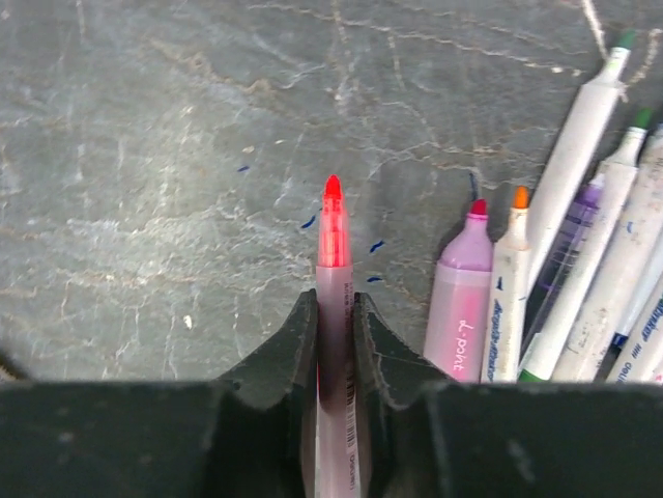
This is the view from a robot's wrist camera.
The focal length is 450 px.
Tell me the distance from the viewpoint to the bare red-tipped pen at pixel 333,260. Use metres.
Roughly 0.127 metres
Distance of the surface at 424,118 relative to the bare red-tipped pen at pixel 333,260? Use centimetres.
Roughly 7.0 centimetres
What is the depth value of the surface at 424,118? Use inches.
Roughly 6.4 inches
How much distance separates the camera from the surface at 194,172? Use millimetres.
Roughly 170 millimetres
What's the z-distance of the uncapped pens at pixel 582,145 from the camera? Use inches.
Roughly 6.1 inches
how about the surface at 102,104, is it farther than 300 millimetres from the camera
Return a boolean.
False
